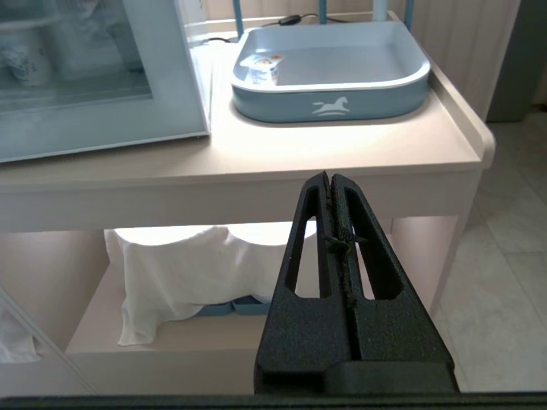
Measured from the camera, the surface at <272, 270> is 77.0 centimeters away.
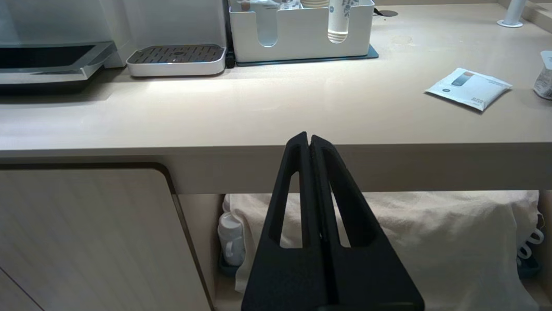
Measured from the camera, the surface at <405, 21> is 87.9 centimeters away.
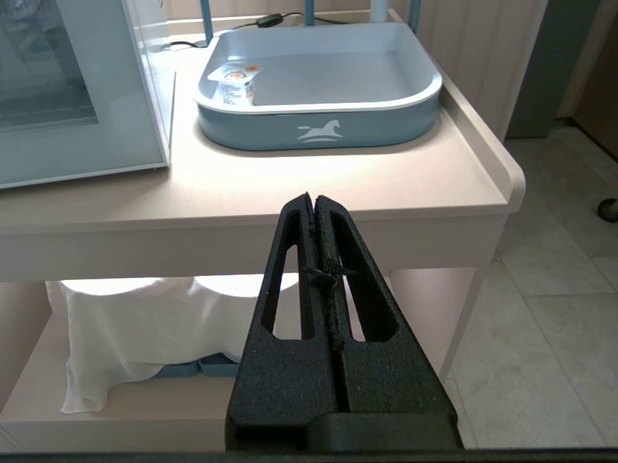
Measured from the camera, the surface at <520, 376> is 130.6 centimeters away.
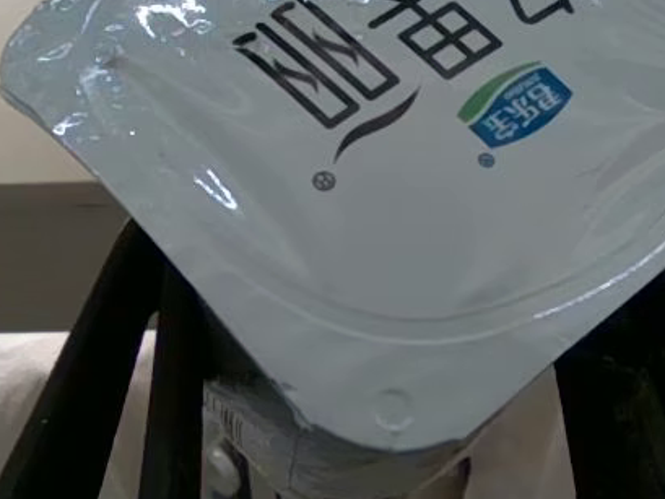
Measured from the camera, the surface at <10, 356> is 76.4 centimeters away.
